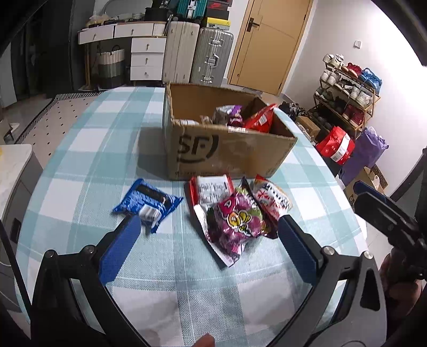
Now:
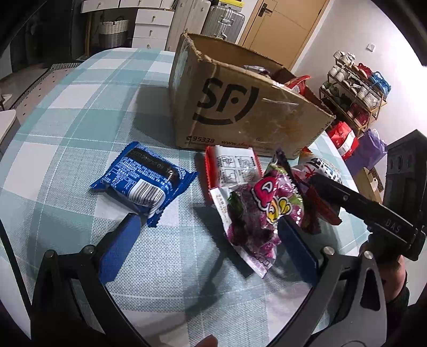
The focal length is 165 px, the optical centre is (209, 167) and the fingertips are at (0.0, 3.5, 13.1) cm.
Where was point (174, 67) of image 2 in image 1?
[163, 113]
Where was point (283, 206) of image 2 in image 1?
[244, 216]
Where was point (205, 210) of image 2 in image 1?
[190, 220]
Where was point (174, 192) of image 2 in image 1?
[168, 211]
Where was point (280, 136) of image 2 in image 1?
[248, 163]
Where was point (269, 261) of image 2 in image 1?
[236, 255]
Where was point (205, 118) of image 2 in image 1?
[185, 160]
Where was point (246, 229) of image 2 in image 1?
[218, 232]
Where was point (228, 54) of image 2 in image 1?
[205, 98]
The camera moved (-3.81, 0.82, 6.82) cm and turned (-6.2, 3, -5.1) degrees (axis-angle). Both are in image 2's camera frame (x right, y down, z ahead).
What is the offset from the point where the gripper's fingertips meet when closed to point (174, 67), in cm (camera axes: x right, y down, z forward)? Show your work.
Match in image 1: (163, 113)
Lens distortion: too large to triangulate
Estimated depth ≈ 20.6 cm
Right of the camera ≈ -5.2 cm
Down from the camera ≈ -14.6 cm
Offset = (right, down, depth) − fingertips = (-5.2, -14.6, 20.6) − (0.0, 3.5, 13.1) = (-5.2, -18.1, 7.5) cm
Between the fingers? no
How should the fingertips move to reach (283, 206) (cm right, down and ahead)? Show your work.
Match in image 1: (244, 216)
Lens distortion: too large to triangulate
Estimated depth ≈ 12.0 cm
Right of the camera ≈ 5.9 cm
Down from the camera ≈ 3.1 cm
Offset = (right, down, depth) − fingertips = (5.9, 3.1, 12.0) − (0.0, 3.5, 13.1) = (5.9, -0.4, -1.1) cm
Between the fingers? no
